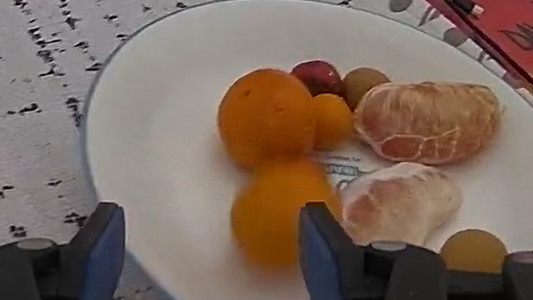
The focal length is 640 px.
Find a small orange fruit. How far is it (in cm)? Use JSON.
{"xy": [333, 114], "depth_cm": 26.8}
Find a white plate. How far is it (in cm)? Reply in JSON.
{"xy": [151, 145], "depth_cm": 24.7}
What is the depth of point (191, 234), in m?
0.228
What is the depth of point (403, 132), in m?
0.273
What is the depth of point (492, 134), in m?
0.281
